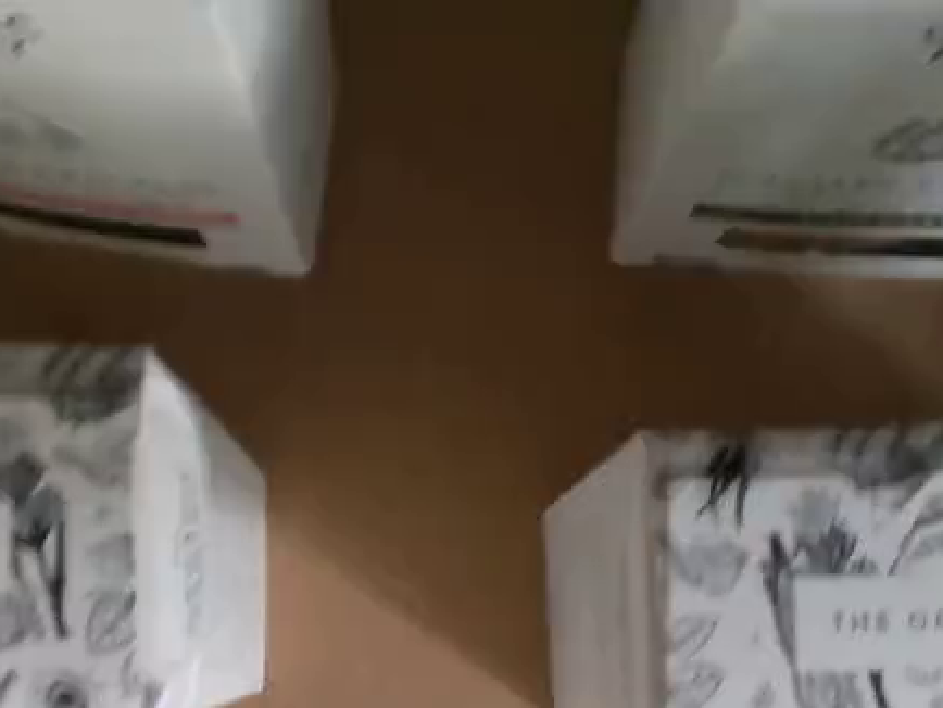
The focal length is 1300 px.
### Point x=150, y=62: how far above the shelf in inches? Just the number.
5.9

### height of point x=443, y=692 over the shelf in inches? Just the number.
0.0

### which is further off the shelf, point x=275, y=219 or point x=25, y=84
point x=25, y=84

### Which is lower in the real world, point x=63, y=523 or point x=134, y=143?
point x=134, y=143

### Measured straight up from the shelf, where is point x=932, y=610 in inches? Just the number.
7.4

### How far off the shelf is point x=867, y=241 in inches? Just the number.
1.6

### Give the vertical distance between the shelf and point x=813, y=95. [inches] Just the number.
5.1

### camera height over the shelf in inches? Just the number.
15.5

